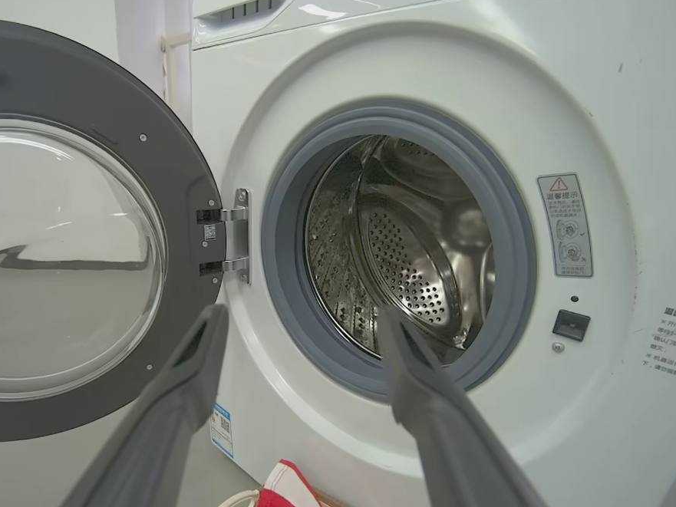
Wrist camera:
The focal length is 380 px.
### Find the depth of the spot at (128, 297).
16.4 inches.

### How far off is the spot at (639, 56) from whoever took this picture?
9.9 inches.

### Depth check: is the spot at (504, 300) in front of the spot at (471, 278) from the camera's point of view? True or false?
True.

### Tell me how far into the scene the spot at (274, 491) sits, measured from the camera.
18.9 inches.

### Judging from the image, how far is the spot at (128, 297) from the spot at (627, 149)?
18.8 inches.

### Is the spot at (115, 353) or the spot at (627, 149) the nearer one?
The spot at (627, 149).

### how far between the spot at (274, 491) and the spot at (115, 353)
10.7 inches.

